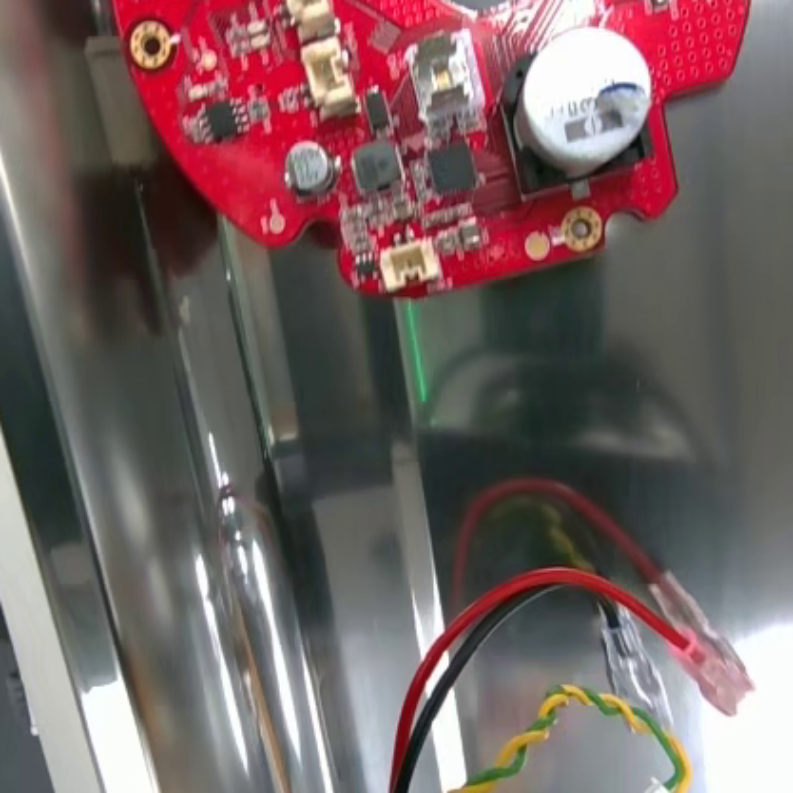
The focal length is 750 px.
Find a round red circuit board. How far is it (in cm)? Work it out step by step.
Pixel: (231, 54)
Edge pixels: (134, 75), (729, 75)
Apparent size = 729 - 134 = 595 px
True size ≈ 8.6 cm
Depth = focal length × true size / apparent size = 750 × 8.6 / 595 = 10.8 cm
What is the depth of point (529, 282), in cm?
12.1
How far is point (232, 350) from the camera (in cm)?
13.2
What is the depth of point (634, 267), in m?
0.117
